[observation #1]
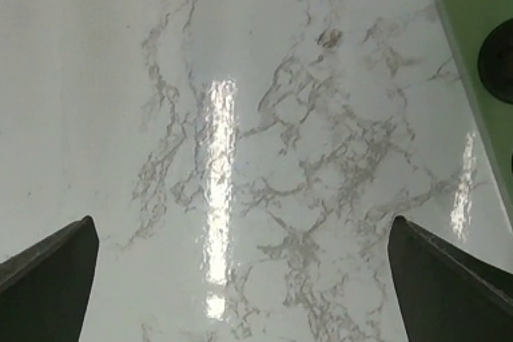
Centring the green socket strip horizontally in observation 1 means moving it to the left.
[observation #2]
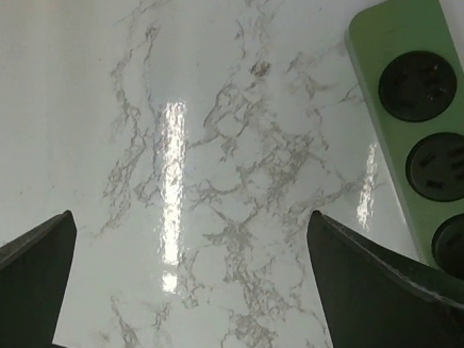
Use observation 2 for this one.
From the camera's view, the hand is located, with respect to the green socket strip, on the left.
